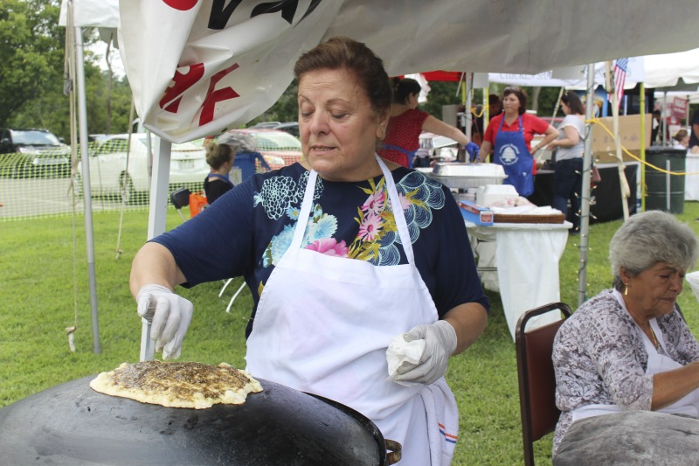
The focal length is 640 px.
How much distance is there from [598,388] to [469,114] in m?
6.95

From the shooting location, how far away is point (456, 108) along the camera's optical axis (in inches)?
368

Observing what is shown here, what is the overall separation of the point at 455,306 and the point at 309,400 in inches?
23.6

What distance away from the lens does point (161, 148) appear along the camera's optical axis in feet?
6.49

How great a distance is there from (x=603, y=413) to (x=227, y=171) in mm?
4482

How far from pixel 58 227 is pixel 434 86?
21415mm

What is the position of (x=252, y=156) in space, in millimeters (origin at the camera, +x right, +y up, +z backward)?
(-1023, 807, -6699)

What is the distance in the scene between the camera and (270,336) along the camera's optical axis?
5.63 ft

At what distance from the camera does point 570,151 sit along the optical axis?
309 inches

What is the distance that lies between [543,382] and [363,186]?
3.68ft

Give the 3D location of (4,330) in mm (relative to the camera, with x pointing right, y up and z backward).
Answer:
(-2774, -788, -5137)

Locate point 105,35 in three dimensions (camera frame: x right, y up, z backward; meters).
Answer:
(-1.87, 1.51, -4.88)

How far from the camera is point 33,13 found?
2764 cm

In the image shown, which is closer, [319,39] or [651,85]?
[319,39]

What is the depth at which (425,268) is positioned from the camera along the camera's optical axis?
177cm

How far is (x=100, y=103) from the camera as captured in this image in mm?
33156

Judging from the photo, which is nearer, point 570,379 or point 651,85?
point 570,379

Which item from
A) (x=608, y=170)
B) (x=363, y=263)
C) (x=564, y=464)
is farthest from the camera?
(x=608, y=170)

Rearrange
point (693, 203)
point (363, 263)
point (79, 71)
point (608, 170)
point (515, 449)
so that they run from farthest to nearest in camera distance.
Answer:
point (693, 203) → point (608, 170) → point (79, 71) → point (515, 449) → point (363, 263)

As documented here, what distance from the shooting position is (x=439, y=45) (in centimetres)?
247

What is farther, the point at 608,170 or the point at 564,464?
the point at 608,170

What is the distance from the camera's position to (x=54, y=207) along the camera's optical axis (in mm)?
11367

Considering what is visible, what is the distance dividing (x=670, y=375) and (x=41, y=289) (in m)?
5.93
